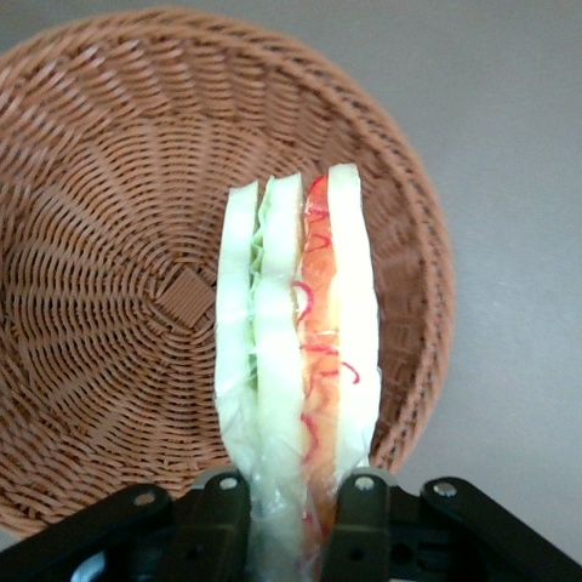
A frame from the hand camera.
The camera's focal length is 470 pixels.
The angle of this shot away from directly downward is 4°.
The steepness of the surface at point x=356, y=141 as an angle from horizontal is 69°.
